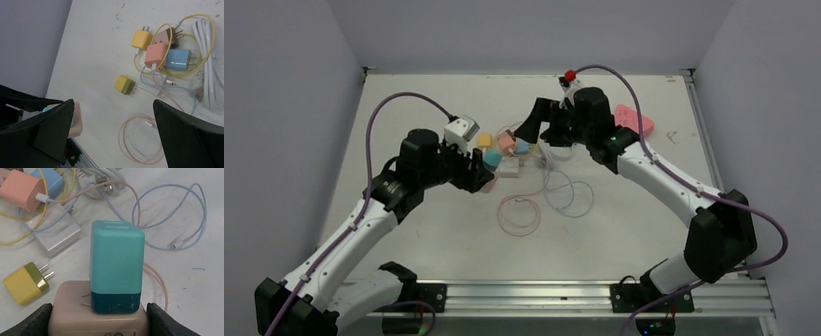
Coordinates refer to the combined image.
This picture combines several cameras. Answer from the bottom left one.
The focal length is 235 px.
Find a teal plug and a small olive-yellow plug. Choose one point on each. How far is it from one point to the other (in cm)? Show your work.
Teal plug: at (117, 266), depth ≈ 11.3 cm
Small olive-yellow plug: at (28, 282), depth ≈ 29.5 cm
Difference in the image plane ≈ 11.2 cm
Depth difference = 29.5 - 11.3 = 18.2 cm
Distance = sqrt(difference in the image plane^2 + depth difference^2) = sqrt(11.2^2 + 18.2^2) = 21.4 cm
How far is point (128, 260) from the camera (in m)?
0.11
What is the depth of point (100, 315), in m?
0.12
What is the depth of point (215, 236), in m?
0.42
